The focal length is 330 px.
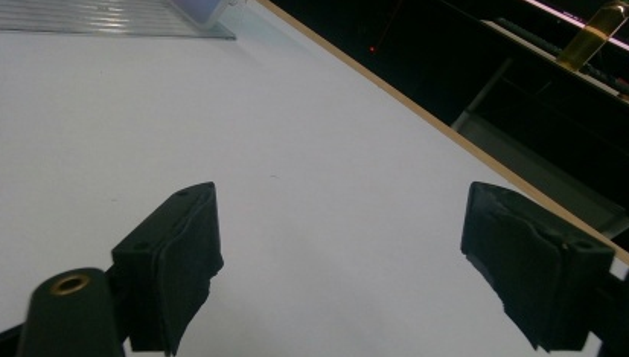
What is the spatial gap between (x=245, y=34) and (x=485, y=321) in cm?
38.2

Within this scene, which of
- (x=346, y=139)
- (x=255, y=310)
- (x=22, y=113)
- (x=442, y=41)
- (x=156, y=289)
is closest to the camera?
(x=156, y=289)

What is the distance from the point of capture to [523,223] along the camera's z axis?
0.074 metres

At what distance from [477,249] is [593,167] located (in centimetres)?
179.8

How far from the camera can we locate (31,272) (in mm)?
130

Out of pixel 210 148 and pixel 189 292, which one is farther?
pixel 210 148

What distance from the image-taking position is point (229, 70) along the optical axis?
31.6 centimetres

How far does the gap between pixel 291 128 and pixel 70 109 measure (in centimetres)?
15.4

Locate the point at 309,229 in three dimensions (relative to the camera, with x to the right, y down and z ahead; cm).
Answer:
(-0.3, 3.2, 20.5)

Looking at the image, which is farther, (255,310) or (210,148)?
(210,148)

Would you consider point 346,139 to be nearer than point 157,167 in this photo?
No

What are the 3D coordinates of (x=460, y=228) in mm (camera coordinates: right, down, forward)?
(120, 41, 271)

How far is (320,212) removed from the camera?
0.720 feet

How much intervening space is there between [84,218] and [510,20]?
1.656 metres

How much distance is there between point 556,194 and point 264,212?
1.744 metres

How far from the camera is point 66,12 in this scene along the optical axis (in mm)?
280

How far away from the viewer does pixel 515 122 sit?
1.577 metres

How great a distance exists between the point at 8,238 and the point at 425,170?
0.303 metres

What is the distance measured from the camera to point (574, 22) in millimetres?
1259

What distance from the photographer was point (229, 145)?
23.5 centimetres

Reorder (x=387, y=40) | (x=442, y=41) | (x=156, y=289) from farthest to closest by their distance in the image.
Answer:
(x=387, y=40) → (x=442, y=41) → (x=156, y=289)

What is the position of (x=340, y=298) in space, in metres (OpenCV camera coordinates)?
(0.014, 0.064, 0.176)

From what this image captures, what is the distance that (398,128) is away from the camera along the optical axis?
36.9cm
